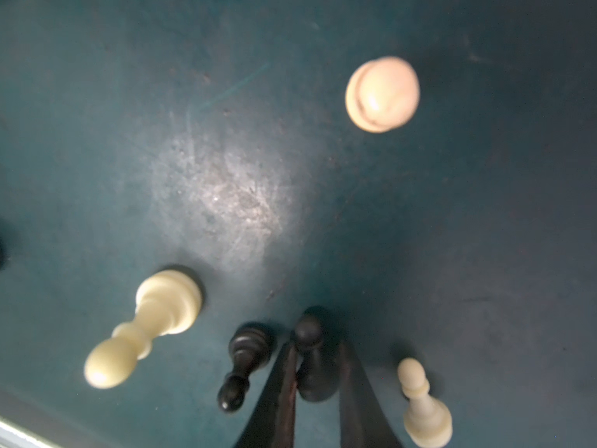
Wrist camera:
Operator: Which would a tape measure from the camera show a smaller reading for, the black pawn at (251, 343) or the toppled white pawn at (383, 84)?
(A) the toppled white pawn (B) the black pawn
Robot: A
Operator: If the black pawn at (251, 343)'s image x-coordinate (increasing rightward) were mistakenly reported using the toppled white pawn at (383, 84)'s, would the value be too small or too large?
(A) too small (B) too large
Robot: B
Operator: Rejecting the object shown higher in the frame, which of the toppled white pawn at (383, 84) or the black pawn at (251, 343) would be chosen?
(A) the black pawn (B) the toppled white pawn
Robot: A
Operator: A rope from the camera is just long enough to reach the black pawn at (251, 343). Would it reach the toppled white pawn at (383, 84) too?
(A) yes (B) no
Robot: A
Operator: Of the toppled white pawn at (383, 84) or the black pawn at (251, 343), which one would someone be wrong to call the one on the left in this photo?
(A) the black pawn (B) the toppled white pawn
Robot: B
